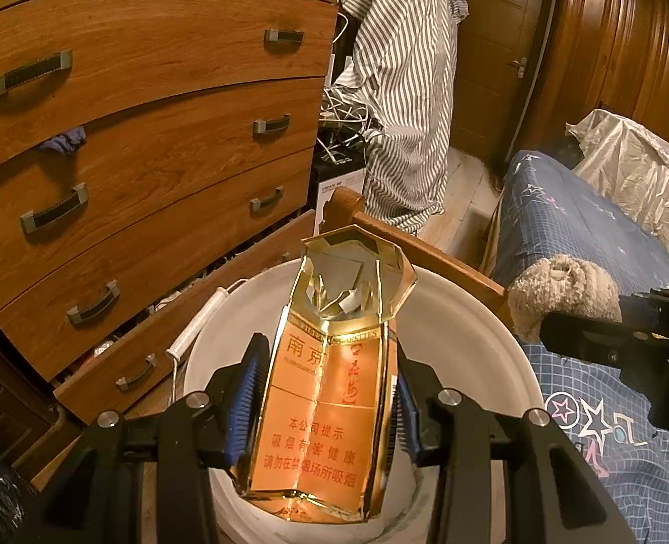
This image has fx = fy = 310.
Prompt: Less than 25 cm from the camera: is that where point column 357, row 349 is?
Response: yes

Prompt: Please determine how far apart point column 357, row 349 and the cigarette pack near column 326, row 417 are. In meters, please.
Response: 0.025

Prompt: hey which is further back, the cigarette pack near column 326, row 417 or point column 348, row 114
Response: point column 348, row 114

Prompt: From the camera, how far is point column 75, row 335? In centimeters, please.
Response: 35.9

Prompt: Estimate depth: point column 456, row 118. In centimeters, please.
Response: 217.5

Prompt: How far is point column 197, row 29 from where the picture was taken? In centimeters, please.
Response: 29.4

